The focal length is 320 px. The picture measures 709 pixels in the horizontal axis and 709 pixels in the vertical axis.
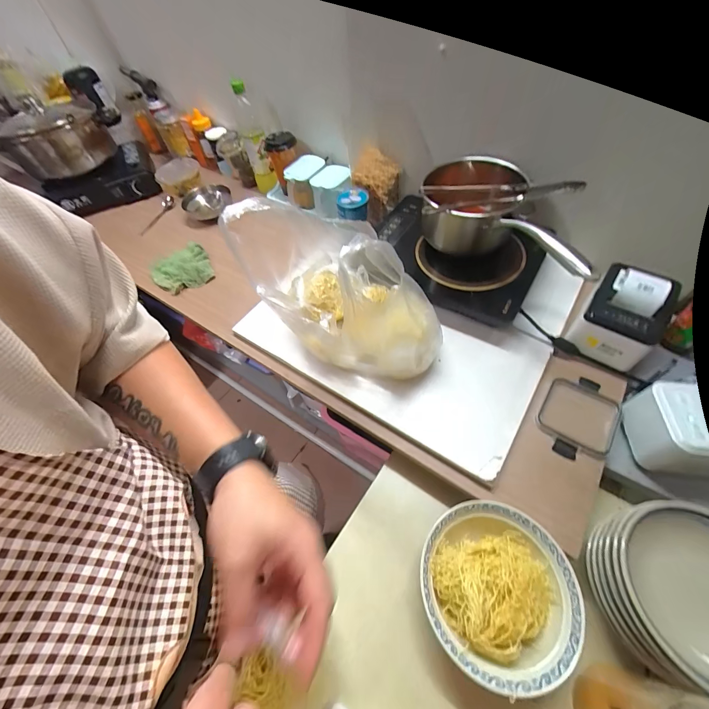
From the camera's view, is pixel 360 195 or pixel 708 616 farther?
pixel 360 195

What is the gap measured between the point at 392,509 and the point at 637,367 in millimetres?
478

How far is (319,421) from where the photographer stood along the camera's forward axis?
1.34 meters

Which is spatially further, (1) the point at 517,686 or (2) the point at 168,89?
(2) the point at 168,89

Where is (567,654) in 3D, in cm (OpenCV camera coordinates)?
(23.8, 33.5, 35.2)

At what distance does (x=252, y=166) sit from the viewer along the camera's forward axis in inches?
38.84

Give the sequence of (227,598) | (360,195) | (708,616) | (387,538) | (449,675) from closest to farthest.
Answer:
(227,598), (708,616), (449,675), (387,538), (360,195)

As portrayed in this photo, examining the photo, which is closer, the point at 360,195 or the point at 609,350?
the point at 609,350

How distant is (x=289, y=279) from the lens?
0.65m

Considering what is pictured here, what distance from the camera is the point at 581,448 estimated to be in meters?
0.48

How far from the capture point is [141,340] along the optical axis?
309 mm

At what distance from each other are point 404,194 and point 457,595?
0.78m

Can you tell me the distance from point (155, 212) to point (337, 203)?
29.66 inches

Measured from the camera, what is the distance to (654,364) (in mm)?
549

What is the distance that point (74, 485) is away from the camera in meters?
0.20

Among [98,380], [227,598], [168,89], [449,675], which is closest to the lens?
[227,598]

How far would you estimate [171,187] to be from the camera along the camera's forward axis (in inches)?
41.39

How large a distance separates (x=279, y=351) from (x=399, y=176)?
0.49 meters

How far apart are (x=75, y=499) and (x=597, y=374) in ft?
2.25

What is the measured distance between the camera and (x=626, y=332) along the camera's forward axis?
19.56 inches

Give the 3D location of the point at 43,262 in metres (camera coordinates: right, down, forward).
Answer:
(-0.210, -0.062, 0.213)

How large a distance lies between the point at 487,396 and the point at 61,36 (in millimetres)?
2074

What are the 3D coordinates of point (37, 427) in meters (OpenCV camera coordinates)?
(-0.198, 0.046, 0.197)
